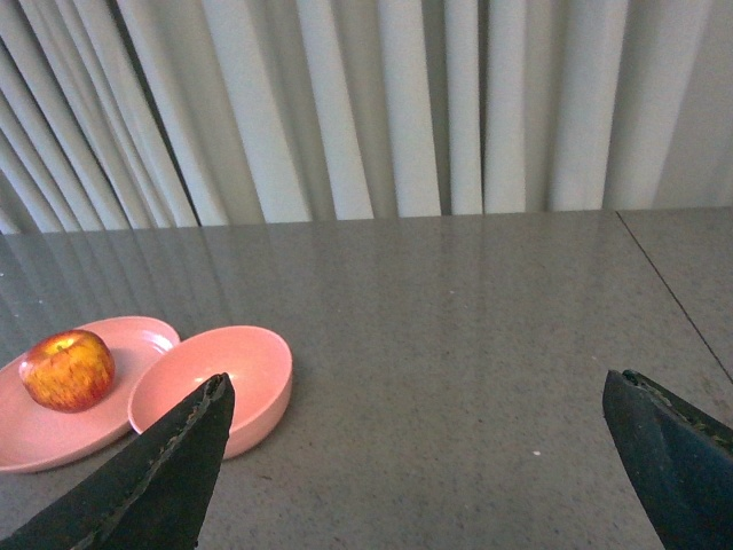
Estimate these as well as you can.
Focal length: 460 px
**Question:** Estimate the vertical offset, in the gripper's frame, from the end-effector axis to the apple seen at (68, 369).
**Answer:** down: 19.7 cm

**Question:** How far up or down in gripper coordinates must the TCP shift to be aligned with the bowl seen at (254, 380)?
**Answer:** down: 22.4 cm

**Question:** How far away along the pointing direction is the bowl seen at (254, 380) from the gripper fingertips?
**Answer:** about 24.4 cm

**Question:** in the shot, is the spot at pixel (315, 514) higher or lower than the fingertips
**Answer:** lower

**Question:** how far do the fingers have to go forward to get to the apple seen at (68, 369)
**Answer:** about 22.7 cm

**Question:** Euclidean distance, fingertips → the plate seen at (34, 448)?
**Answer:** about 44.1 cm

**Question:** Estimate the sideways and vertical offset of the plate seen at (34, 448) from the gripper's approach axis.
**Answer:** left: 30.1 cm and down: 25.7 cm

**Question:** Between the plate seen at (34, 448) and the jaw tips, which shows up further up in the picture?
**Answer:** the jaw tips

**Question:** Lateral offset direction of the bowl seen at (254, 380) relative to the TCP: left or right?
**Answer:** left

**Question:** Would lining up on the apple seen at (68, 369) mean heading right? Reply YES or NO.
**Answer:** NO

